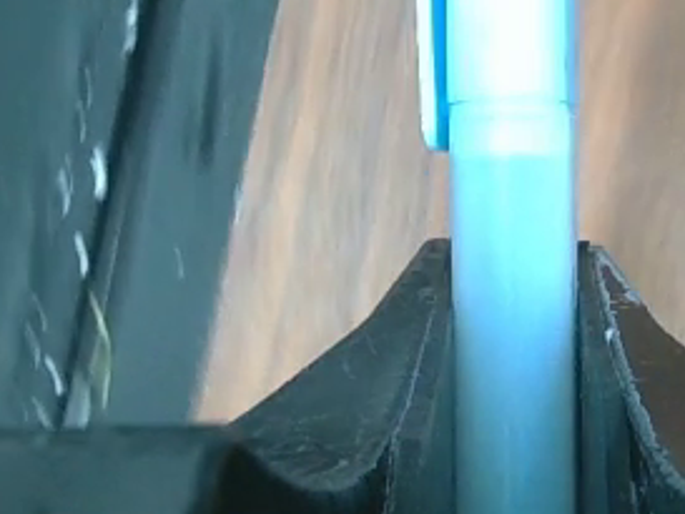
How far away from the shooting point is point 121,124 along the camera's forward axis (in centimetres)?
29.1

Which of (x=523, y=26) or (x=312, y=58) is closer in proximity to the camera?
(x=523, y=26)

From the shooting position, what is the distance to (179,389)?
0.962 ft

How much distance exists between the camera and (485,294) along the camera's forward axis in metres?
0.110

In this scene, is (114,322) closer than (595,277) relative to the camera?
No

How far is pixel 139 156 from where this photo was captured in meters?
0.291

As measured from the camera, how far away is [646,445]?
75 millimetres

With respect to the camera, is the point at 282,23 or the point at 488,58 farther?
the point at 282,23

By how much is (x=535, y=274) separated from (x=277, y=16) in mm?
189

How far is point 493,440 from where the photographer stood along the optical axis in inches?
4.28

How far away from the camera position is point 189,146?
0.946 feet

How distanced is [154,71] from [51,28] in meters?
0.031

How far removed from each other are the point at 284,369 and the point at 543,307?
0.601ft

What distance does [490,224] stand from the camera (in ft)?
0.357

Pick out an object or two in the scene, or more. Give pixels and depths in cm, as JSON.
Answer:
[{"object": "light-blue pen", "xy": [510, 357], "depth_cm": 10.9}]

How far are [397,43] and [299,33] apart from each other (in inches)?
1.09

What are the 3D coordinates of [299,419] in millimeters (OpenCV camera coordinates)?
(-3, 13, 85)

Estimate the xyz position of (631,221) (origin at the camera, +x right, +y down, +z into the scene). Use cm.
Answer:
(7.9, -0.9, 26.3)
